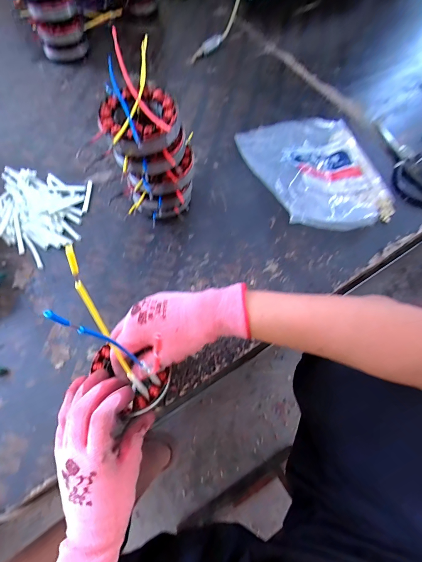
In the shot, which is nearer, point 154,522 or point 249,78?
point 249,78

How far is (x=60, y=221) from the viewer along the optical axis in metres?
0.429

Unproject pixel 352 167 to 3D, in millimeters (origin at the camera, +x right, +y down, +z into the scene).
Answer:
(230, -185, 478)

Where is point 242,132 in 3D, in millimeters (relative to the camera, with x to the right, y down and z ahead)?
(58, -272, 539)

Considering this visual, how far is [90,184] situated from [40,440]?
1.184ft

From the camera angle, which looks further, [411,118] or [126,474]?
[411,118]

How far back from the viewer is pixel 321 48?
682mm

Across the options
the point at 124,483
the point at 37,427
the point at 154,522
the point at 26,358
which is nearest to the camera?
the point at 124,483

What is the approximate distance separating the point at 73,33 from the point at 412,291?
3.823 ft

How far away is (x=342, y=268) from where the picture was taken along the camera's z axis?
16.55 inches

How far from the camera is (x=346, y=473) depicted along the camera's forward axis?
36.5cm

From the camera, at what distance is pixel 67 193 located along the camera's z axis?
0.455 metres

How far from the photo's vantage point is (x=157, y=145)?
324 mm

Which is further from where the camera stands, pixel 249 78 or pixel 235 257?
pixel 249 78

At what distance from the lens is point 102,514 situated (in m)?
0.248

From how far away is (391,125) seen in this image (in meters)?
0.607

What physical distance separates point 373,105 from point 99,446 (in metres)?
0.749

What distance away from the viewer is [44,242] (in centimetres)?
41.3

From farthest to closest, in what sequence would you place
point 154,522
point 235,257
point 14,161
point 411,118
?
point 154,522, point 411,118, point 14,161, point 235,257

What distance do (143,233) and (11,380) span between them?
0.246 m

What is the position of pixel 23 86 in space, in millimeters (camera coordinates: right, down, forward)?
(-368, -381, 576)

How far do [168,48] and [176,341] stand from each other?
0.686m

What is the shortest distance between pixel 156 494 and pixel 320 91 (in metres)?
1.016
